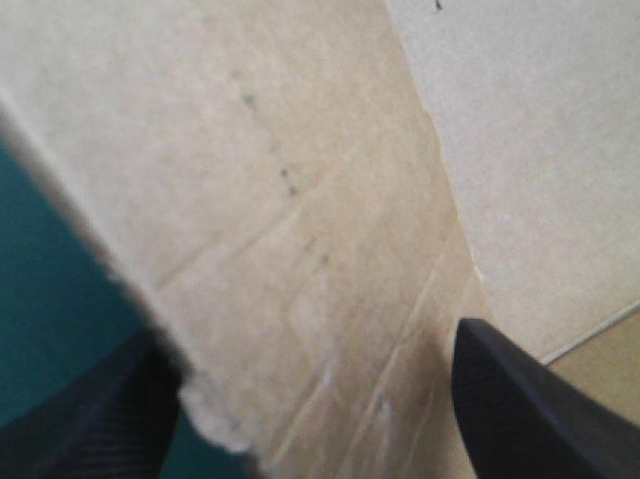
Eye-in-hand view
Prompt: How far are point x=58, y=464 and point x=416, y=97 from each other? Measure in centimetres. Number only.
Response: 13.4

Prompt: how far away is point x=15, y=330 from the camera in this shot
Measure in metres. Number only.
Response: 0.165

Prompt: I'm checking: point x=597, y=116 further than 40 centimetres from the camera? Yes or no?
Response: no

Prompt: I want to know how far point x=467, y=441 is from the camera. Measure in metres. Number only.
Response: 0.113

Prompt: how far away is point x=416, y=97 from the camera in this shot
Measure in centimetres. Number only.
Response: 16.2

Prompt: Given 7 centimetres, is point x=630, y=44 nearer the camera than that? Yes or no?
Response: no

